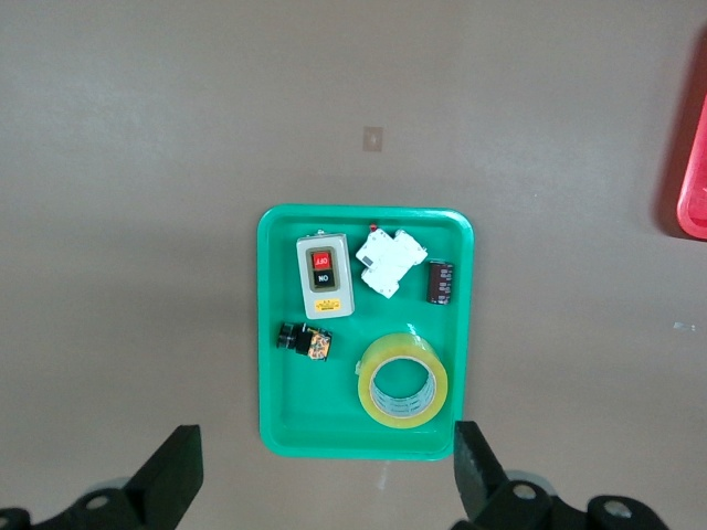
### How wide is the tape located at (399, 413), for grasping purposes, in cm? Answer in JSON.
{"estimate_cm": 10.7}

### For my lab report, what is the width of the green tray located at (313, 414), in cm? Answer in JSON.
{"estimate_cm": 26.1}

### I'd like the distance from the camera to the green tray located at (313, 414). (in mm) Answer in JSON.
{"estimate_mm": 587}

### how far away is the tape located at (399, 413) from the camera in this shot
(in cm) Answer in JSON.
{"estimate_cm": 54.2}

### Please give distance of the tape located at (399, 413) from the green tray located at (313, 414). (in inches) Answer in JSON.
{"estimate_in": 4.9}

